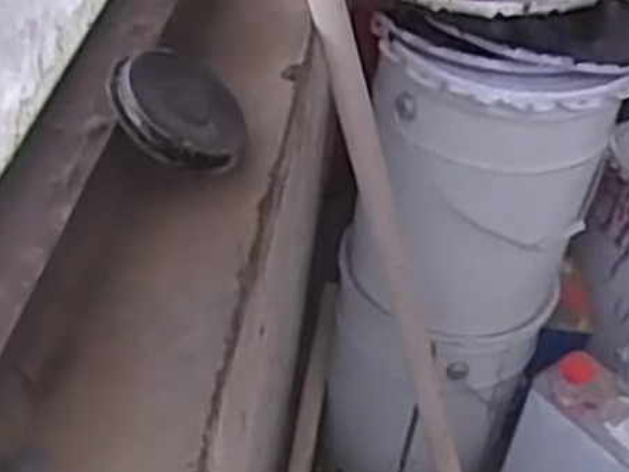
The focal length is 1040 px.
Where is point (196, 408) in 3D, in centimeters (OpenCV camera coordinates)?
(-5.3, 7.7, 46.2)

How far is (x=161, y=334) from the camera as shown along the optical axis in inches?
19.48

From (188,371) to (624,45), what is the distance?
2.607 feet

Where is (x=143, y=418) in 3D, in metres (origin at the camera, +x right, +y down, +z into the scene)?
(-0.075, 0.080, 0.454)

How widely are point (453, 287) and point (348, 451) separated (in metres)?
0.40

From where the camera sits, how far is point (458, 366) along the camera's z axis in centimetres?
134.5

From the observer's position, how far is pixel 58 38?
21.84 inches

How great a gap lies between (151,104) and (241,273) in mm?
110

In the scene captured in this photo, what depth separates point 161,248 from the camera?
1.768 ft

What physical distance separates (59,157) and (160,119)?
0.06 m

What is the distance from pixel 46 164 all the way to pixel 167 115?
0.08 metres

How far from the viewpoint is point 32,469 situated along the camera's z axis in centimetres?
42.5

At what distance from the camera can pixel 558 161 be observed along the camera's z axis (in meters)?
1.16

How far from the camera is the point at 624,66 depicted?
43.49 inches

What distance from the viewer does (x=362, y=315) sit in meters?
1.45

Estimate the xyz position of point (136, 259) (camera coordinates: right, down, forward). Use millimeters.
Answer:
(-92, 12, 533)

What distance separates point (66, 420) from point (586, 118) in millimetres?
806

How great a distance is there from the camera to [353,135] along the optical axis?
857 mm
